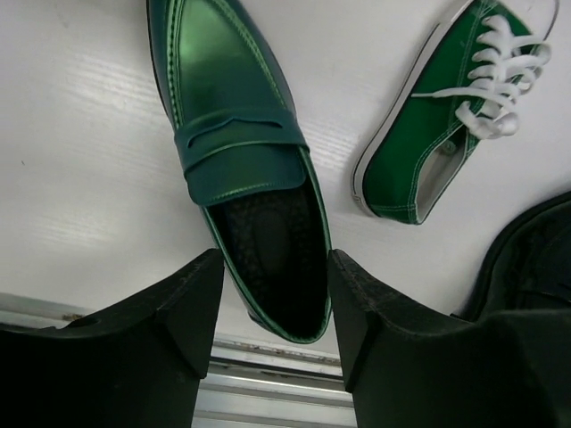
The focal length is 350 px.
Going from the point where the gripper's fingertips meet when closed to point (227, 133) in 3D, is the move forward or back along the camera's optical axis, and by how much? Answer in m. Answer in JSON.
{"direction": "forward", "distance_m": 0.075}

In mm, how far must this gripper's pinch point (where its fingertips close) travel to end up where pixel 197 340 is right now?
47

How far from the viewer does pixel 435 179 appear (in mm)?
288

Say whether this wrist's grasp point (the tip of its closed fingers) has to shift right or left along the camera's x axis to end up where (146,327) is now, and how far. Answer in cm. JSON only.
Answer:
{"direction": "left", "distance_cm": 2.6}

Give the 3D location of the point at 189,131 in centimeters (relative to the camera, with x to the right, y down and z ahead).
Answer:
(-6.3, -5.6, 22.4)

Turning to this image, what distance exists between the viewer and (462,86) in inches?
11.43

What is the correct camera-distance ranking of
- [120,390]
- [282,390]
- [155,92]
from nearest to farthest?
[120,390]
[155,92]
[282,390]

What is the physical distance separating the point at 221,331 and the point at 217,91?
21.5 centimetres

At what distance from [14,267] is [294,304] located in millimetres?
229

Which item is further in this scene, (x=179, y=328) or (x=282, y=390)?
(x=282, y=390)

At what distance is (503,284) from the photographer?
1.162 ft

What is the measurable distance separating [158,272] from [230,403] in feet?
0.495

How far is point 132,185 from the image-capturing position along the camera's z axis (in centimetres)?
29.0

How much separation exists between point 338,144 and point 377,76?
0.073 m

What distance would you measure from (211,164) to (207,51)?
3.13 inches

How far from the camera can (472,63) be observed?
0.956 ft

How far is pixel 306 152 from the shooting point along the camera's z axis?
0.828ft

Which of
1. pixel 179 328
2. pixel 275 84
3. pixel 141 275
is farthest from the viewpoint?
pixel 141 275

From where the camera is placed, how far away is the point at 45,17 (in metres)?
0.258

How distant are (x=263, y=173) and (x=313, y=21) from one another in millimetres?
167

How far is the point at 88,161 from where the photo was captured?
280 mm

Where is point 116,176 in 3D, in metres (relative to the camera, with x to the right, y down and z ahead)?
(-0.142, -0.035, 0.286)

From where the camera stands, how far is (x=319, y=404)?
1.198ft

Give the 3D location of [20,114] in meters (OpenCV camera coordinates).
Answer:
(-0.205, -0.080, 0.264)

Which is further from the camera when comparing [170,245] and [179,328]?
[170,245]

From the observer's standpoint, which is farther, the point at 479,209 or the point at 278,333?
the point at 479,209

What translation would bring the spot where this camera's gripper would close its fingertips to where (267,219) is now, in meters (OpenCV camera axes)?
(-0.010, -0.016, 0.125)
